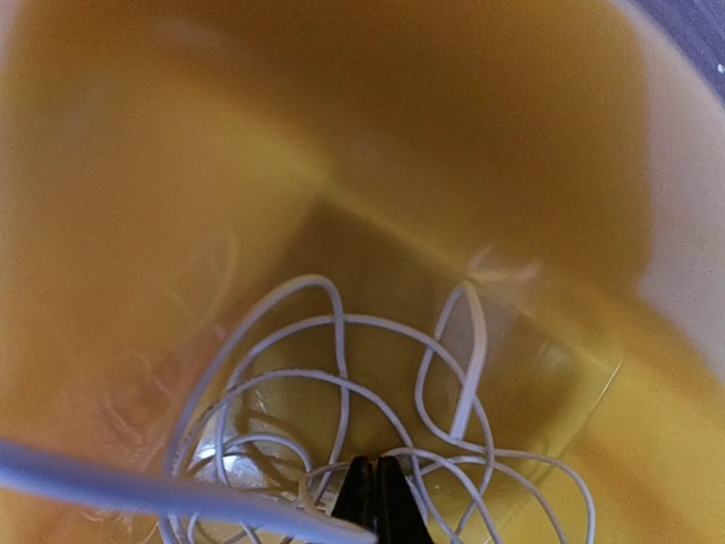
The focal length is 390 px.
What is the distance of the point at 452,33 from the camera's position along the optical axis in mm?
84

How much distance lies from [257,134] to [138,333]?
0.060 m

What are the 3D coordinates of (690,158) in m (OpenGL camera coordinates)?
(0.105, 0.036, -0.090)

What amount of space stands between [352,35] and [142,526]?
0.165 metres

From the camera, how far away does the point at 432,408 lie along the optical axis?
9.3 centimetres

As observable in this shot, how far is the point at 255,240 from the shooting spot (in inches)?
3.46

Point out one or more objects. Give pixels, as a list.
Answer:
- white cable (340,390)

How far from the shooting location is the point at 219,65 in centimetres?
8.3

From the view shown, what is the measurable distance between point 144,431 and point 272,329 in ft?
0.177

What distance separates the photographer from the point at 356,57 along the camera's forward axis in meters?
0.084

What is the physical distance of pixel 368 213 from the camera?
0.089 m

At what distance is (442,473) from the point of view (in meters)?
0.093

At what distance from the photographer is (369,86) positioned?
0.085 m

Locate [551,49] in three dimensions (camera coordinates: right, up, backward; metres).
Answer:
(0.050, 0.060, -0.085)

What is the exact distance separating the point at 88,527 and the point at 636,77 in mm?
247
